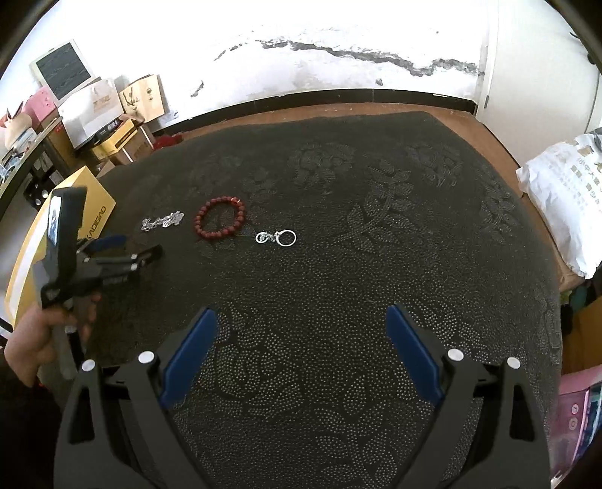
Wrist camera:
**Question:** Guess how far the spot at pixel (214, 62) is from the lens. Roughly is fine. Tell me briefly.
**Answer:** 1035 mm or so.

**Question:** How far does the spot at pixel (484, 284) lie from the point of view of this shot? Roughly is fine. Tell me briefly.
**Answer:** I'd estimate 166 mm.

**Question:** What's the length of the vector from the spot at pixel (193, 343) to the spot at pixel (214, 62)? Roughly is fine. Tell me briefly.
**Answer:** Around 1627 mm, point to point.

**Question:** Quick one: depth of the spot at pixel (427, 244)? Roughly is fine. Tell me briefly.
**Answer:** Somewhere near 200 mm.

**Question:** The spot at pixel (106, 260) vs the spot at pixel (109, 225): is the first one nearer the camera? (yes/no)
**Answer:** Yes

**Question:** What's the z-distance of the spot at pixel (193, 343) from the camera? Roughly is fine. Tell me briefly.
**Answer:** The depth is 84 mm.

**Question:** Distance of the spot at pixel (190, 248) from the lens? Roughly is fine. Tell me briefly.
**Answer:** Roughly 242 mm from the viewpoint.

